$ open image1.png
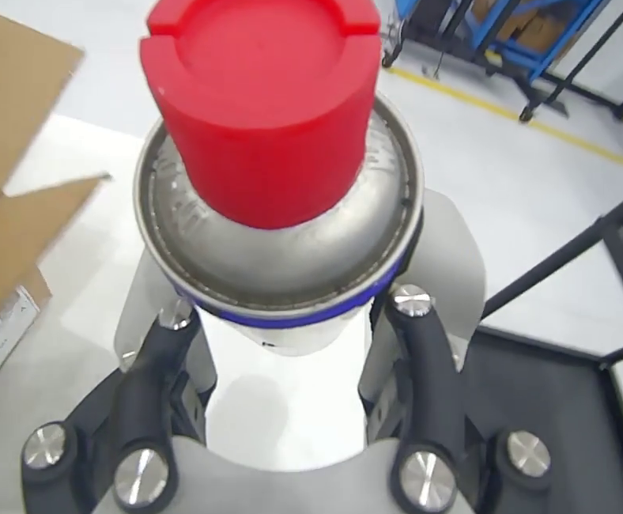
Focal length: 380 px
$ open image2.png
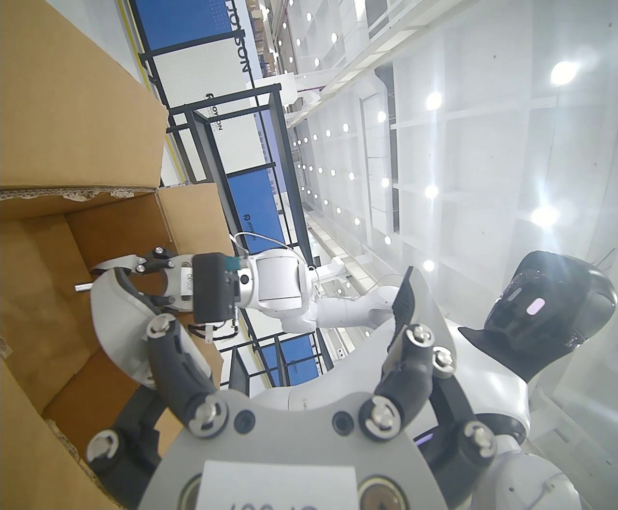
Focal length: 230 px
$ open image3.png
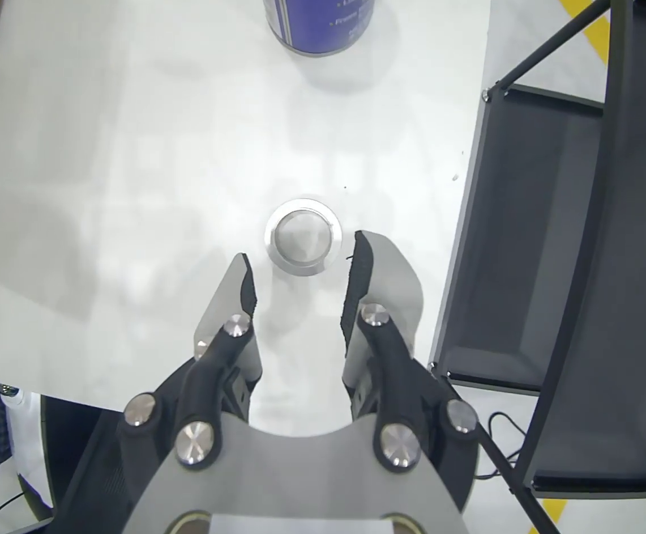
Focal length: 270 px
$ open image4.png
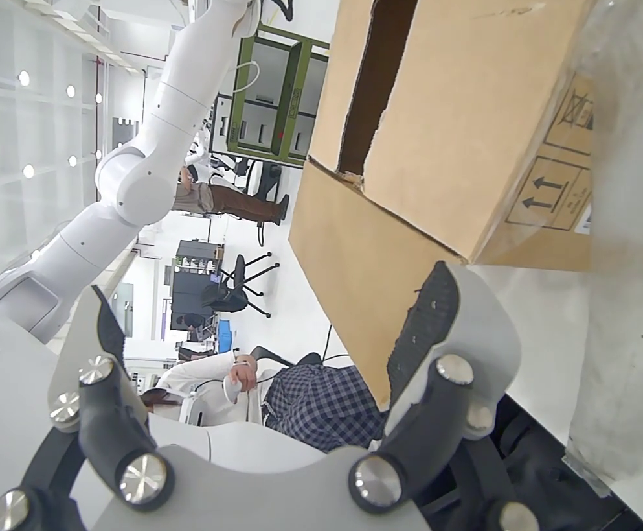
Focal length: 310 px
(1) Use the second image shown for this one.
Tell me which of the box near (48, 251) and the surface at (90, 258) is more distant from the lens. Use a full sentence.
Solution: Given the box near (48, 251) and the surface at (90, 258), the farther one from the lens is the surface at (90, 258).
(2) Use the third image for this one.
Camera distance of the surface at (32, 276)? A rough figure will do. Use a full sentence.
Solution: From the look of it, the surface at (32, 276) is 0.2 m from the camera.
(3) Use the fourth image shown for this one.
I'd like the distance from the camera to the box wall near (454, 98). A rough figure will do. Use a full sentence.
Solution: The camera sees the box wall near (454, 98) at a depth of 0.2 m.
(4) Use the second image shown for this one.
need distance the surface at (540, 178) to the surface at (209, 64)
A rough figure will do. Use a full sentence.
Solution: The distance from the surface at (540, 178) to the surface at (209, 64) is 5.1 m.
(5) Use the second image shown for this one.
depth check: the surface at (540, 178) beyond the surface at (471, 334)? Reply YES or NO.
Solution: YES
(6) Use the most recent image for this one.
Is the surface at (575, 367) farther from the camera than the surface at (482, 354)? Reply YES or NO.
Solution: YES
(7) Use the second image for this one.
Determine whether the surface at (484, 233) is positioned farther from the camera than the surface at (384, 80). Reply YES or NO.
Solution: NO
